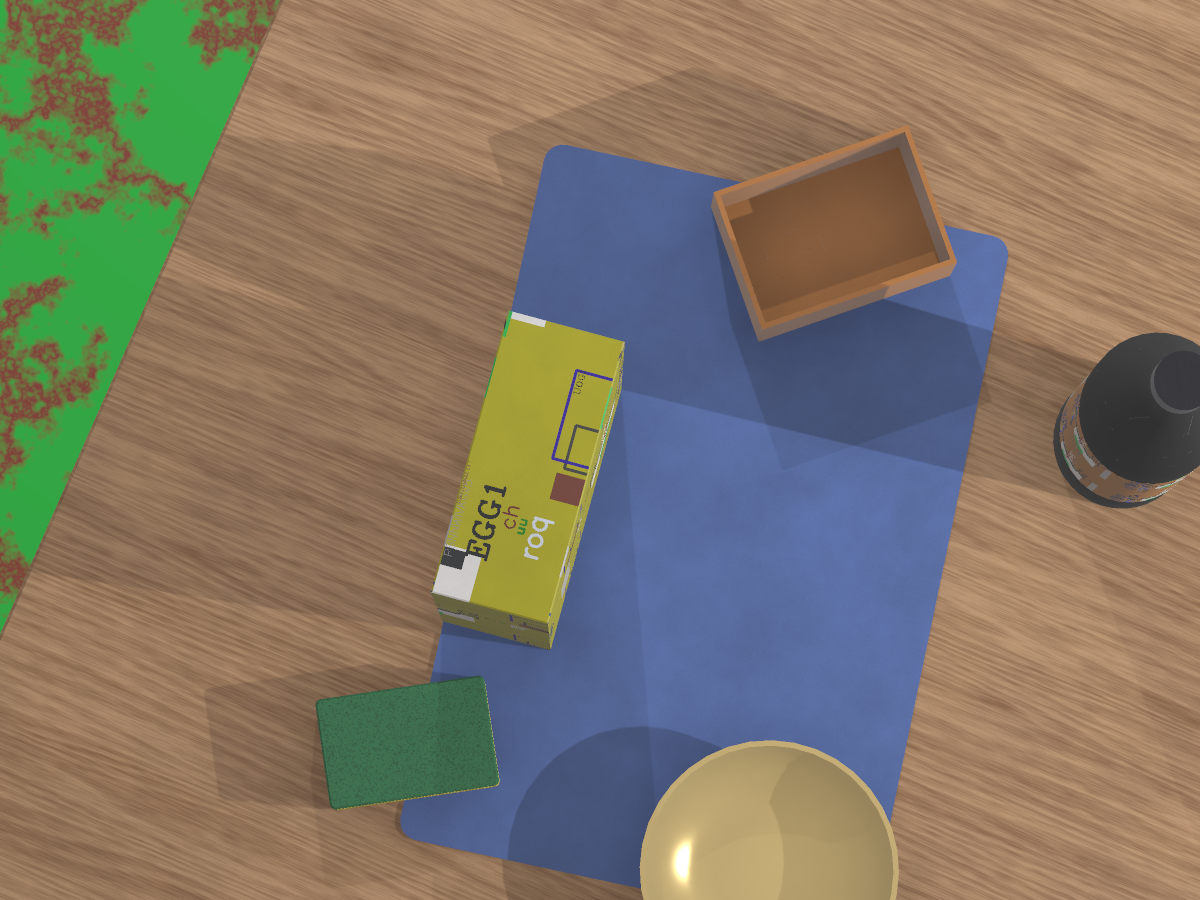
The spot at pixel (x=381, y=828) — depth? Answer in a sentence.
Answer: Looking through the camera, the spot at pixel (x=381, y=828) is about 287 cm away.
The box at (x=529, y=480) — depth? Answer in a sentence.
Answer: Looking through the camera, the box at (x=529, y=480) is about 266 cm away.
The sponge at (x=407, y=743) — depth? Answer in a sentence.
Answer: Looking through the camera, the sponge at (x=407, y=743) is about 285 cm away.
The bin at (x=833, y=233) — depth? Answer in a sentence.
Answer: Looking through the camera, the bin at (x=833, y=233) is about 290 cm away.
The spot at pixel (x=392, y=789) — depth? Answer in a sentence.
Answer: Looking through the camera, the spot at pixel (x=392, y=789) is about 285 cm away.
